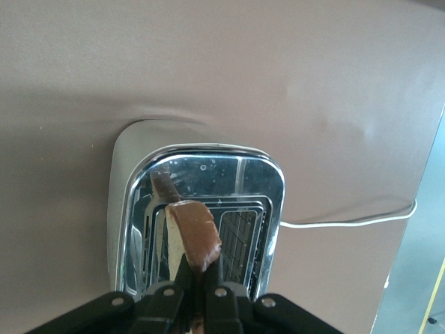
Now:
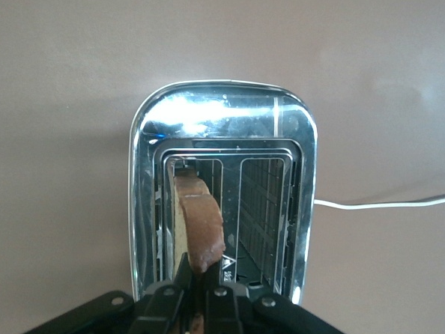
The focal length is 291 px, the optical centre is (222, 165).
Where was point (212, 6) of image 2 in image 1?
[194, 42]
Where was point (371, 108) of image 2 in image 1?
[324, 142]
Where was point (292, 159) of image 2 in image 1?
[263, 210]
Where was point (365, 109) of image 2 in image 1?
[318, 143]
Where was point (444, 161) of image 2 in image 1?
[376, 188]
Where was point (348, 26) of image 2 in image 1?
[312, 71]
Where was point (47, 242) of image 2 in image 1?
[10, 260]
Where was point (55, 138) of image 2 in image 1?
[26, 158]
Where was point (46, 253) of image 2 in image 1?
[8, 271]
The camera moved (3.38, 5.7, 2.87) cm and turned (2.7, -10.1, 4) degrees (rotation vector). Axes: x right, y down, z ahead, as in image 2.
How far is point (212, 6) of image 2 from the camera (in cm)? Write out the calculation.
Same point in image 1: (194, 42)
Lens distortion: small
Without the rotation = (194, 42) rotated by (-2.7, 10.1, -4) degrees = (238, 59)
Parallax in y = 59 - 6 = 53 px
Pixels from centre = 59 - 165 = -106 px
Depth = (focal length * move down - pixels from centre * move ahead) / parallax = (291 * 5.7 - (-106) * 2.87) / 53 = (1658.7 - (-304.22)) / 53 = 1962.92 / 53 = 37.0 cm
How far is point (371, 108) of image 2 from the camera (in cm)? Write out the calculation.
Same point in image 1: (324, 142)
Lens distortion: small
Without the rotation = (324, 142) rotated by (-2.7, 10.1, -4) degrees = (384, 145)
Parallax in y = 145 - 108 = 37 px
Pixels from centre = 145 - 165 = -20 px
Depth = (focal length * move down - pixels from centre * move ahead) / parallax = (291 * 5.7 - (-20) * 2.87) / 37 = (1658.7 - (-57.4)) / 37 = 1716.1 / 37 = 46.4 cm
